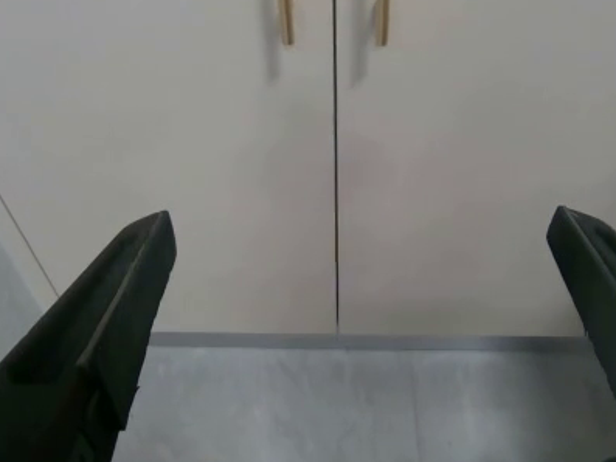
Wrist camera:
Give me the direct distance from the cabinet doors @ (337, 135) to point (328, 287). About 24.8cm.
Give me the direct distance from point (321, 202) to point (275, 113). About 12.7cm.
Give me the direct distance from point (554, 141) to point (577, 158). About 3.8cm.
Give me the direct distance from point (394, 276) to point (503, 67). About 31.2cm.
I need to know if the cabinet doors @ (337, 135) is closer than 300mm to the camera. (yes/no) No
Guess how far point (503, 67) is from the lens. Depth: 48.4cm.
